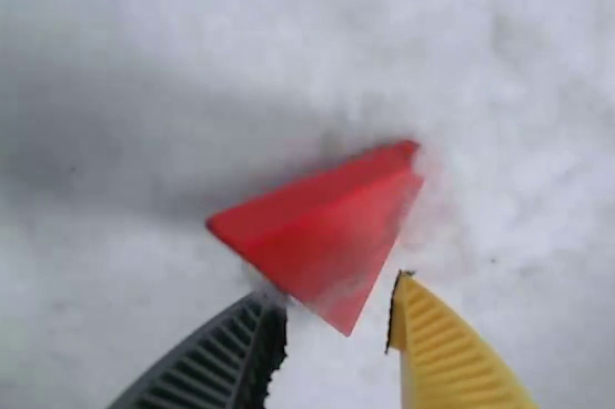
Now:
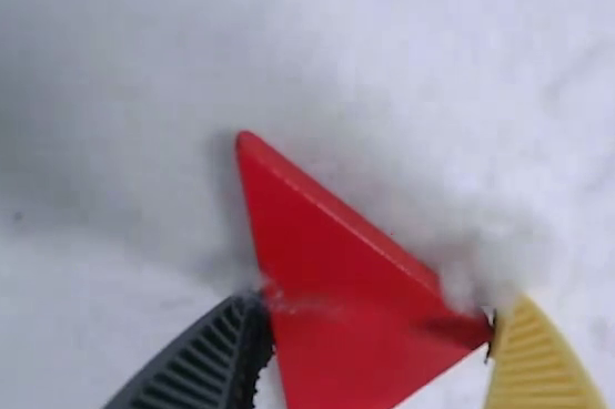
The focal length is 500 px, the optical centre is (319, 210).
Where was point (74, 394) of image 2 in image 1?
[190, 315]
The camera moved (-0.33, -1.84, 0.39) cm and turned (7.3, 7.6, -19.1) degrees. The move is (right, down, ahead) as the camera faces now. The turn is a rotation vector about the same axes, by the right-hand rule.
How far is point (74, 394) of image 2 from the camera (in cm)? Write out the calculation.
Match in image 1: (190, 315)
Lens distortion: small
Corrected for the turn = (190, 315) rotated by (-7.3, -7.6, 19.1) degrees = (71, 325)
Parallax in y = 325 - 394 = -69 px
Pixels from centre = 325 - 210 = 115 px
Depth = (focal length * move down - pixels from centre * move ahead) / parallax = (500 * (-1.84) - 115 * 0.39) / (-69) = (-920 - 44.85) / (-69) = -964.85 / (-69) = 14.0 cm
